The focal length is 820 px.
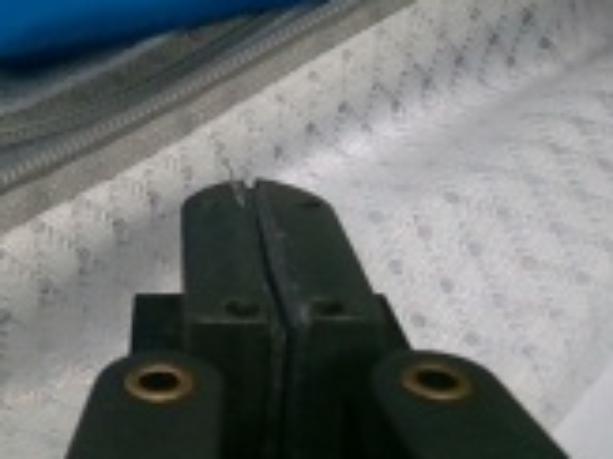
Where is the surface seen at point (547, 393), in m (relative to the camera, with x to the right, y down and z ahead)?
(0.034, 0.024, 0.126)

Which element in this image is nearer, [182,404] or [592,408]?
[182,404]

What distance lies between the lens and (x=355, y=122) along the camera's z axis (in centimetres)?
12.5

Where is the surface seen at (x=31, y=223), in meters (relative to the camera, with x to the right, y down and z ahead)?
(-0.037, -0.001, 0.106)

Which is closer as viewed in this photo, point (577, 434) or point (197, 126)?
point (197, 126)

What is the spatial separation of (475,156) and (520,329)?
2.6cm

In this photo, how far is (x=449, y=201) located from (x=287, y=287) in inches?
1.73

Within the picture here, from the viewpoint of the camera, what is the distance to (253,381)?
77 millimetres

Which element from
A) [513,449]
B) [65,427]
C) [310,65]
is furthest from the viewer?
[310,65]

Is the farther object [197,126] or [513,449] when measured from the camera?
[197,126]

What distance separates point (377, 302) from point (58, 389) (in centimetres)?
4.3

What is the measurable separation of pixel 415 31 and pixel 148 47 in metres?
0.043

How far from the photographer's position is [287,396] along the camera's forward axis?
7.7cm

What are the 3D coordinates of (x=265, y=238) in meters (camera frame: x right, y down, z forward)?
(-0.005, 0.001, 0.090)

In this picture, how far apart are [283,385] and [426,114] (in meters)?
0.069

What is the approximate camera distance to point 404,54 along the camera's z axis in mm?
131

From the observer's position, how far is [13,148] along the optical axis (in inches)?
4.40

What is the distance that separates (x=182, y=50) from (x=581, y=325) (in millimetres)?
73

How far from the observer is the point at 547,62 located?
157 mm

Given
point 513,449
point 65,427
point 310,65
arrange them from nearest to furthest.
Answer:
point 513,449
point 65,427
point 310,65

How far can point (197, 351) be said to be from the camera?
7.6cm

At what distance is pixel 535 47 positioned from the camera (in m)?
0.155

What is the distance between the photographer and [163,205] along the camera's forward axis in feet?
0.334
